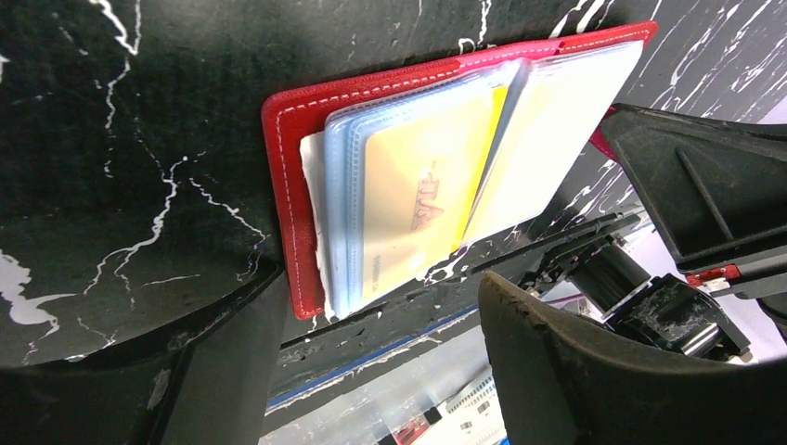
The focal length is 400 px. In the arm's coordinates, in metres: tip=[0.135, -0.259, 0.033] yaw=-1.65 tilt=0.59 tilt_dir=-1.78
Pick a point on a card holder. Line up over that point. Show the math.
Card holder: pixel (296, 110)
Spot straight below the gripper: (373, 264)
Error right in the picture ≈ -0.013 m
Error up in the picture ≈ 0.069 m
Picture right, in the arm's axes = (cos(yaw), sin(yaw)) = (cos(-1.65), sin(-1.65)) = (-0.079, -0.997)
Picture up, in the arm's axes = (-sin(yaw), cos(yaw)) = (0.997, -0.079)
Move = error right × picture right + error up × picture up = -0.013 × (-0.079, -0.997) + 0.069 × (0.997, -0.079) = (0.070, 0.008) m
Target = tip + move = (0.135, -0.259) + (0.070, 0.008) = (0.205, -0.251) m
Distance to move = √(0.070² + 0.008²) = 0.070 m
Lined up before the move (within 0.02 m)? 0.070 ≥ 0.02, so no
